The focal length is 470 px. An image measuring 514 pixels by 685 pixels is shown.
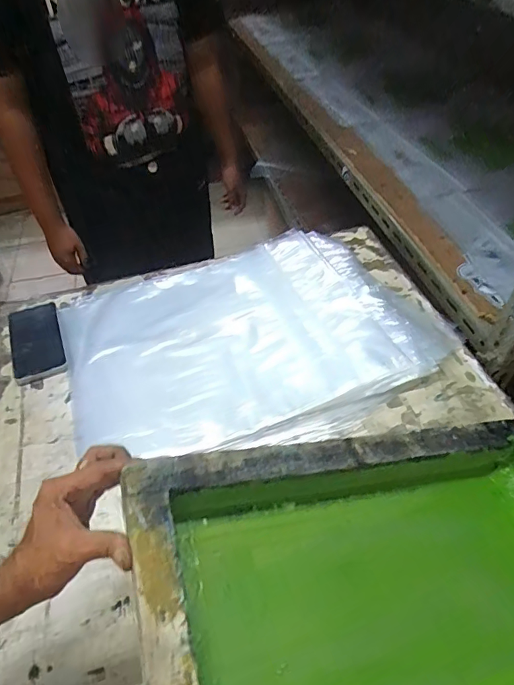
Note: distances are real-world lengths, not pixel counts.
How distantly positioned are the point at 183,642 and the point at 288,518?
153 mm

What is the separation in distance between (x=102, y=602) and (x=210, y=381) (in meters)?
0.304

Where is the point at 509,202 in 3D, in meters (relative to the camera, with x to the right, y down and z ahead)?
(0.455, -0.252, 0.845)

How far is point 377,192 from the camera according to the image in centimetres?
93.0

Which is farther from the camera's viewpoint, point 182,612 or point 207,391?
point 207,391

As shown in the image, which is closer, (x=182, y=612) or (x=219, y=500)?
(x=182, y=612)

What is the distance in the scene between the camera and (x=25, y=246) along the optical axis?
2.186 meters

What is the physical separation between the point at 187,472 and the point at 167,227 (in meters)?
1.030

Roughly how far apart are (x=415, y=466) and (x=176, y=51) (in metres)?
0.829

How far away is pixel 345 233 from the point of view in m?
0.894

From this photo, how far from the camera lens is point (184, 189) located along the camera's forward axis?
3.907 feet

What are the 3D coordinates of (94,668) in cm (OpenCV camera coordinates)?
(-15.7, 31.5, 45.2)

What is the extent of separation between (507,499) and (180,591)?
36.0cm

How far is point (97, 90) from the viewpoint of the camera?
0.858 m

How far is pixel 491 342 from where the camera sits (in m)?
0.661

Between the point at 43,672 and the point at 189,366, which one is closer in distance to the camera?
the point at 43,672

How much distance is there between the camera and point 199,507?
1.396ft

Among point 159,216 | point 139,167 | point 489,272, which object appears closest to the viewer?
point 489,272

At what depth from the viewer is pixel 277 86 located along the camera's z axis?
1.434 meters

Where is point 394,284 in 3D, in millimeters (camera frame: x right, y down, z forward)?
(234, -99, 801)

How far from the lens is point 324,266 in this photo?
0.794 metres

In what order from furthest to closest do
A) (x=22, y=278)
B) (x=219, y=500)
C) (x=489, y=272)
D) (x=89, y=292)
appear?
(x=22, y=278)
(x=89, y=292)
(x=489, y=272)
(x=219, y=500)

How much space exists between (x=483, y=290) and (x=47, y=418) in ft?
2.198
